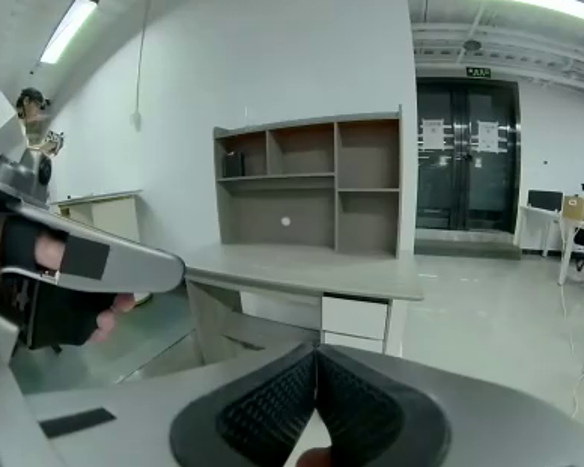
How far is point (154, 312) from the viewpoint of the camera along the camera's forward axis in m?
1.322

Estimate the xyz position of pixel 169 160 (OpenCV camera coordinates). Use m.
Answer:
(-0.848, -0.498, 1.452)

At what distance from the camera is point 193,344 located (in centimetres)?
112.8

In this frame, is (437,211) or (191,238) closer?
(191,238)

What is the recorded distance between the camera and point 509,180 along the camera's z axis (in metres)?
2.613

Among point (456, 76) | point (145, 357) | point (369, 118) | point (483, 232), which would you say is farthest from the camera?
point (483, 232)

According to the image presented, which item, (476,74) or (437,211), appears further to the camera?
(437,211)

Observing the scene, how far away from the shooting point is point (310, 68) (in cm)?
95.5

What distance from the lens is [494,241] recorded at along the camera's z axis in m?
2.776

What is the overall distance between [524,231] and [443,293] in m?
2.245

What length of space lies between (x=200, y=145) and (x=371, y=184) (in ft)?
3.363

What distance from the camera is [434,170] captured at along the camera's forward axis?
314.3cm

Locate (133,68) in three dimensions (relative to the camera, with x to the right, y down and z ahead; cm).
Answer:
(-135.7, -136.8, 148.2)

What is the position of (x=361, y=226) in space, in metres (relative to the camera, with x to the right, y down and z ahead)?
(0.316, -0.031, 0.998)

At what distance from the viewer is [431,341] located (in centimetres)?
127.0

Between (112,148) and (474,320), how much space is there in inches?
133.43

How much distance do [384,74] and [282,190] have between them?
0.722 metres

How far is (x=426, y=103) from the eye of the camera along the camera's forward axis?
293.9 cm

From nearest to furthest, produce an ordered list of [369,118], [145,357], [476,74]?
[369,118] → [145,357] → [476,74]

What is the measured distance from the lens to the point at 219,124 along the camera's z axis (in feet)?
4.024

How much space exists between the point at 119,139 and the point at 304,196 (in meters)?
1.785

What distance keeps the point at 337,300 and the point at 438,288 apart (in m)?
1.887

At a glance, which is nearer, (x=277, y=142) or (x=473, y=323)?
(x=277, y=142)
